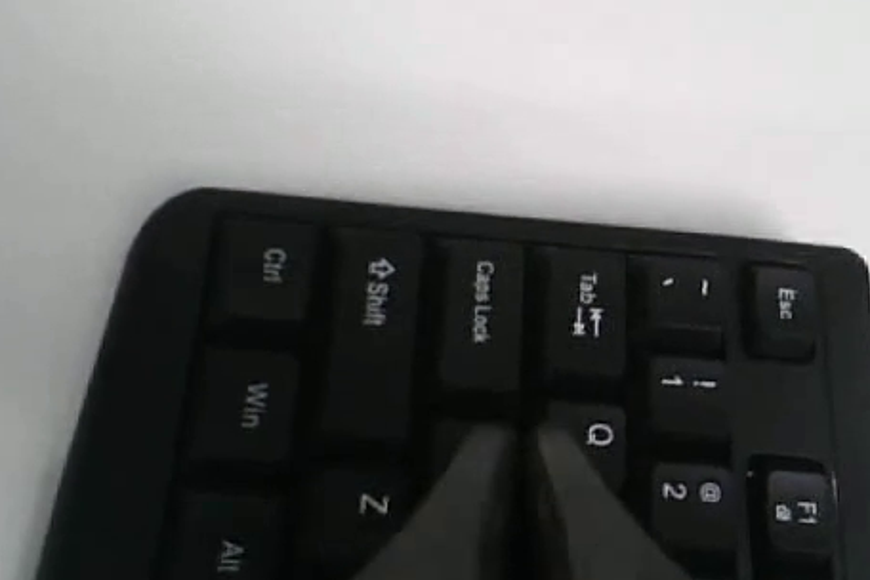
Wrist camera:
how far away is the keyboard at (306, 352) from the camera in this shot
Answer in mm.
about 163 mm
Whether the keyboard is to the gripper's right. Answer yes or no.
no
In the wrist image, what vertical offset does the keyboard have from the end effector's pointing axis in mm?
5 mm up
